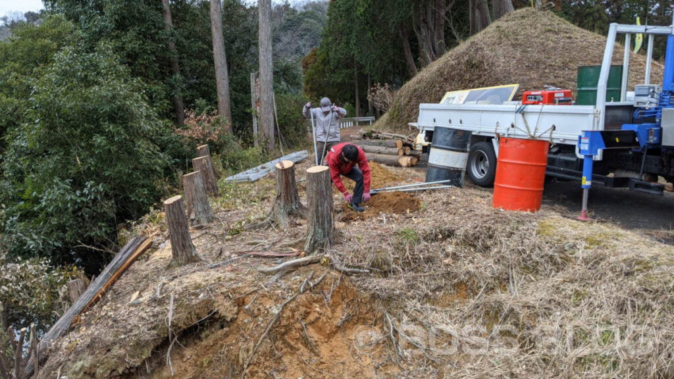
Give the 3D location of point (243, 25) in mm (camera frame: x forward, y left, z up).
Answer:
(20828, 4226, 7451)

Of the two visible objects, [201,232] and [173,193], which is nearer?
[201,232]

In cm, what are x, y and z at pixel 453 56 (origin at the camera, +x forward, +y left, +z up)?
(1516, -384, 438)

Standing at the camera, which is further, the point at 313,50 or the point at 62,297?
the point at 313,50

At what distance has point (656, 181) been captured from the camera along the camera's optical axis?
6.33 metres

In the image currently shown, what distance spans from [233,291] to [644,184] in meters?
5.47

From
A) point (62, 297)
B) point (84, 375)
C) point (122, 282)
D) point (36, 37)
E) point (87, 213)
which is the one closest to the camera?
point (84, 375)

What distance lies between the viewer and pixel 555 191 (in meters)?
8.37

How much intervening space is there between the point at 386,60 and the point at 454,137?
23026 mm

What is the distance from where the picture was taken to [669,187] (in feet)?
21.2

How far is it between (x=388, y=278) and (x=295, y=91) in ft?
70.9

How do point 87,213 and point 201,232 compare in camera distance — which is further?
point 87,213

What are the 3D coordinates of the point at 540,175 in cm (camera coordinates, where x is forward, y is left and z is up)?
(607, -269, 19)

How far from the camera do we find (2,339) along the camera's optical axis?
6.67 m

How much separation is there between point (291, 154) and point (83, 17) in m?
9.89

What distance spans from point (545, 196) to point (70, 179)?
31.5ft

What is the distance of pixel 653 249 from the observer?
441 centimetres

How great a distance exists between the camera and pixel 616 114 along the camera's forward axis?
6211 millimetres

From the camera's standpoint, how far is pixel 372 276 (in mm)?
4684

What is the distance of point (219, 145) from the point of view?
1571 cm

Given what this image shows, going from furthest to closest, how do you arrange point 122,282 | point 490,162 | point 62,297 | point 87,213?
point 87,213, point 490,162, point 62,297, point 122,282

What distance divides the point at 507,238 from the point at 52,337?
4.78 m

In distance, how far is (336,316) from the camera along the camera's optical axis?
433cm
